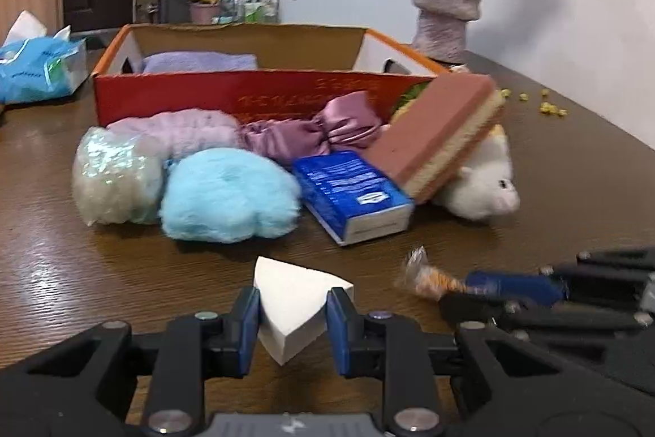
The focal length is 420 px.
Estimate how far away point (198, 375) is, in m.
0.07
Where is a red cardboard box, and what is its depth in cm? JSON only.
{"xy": [241, 94], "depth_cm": 32.2}
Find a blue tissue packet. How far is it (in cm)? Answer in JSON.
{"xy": [26, 68], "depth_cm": 39.0}
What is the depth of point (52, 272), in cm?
21.1
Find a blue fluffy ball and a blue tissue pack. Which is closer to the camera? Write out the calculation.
Blue fluffy ball: at (229, 196), depth ≈ 23.5 cm
Blue tissue pack: at (354, 196), depth ≈ 26.0 cm
Depths: 23.5 < 26.0
Closer: blue fluffy ball
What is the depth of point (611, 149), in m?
0.48
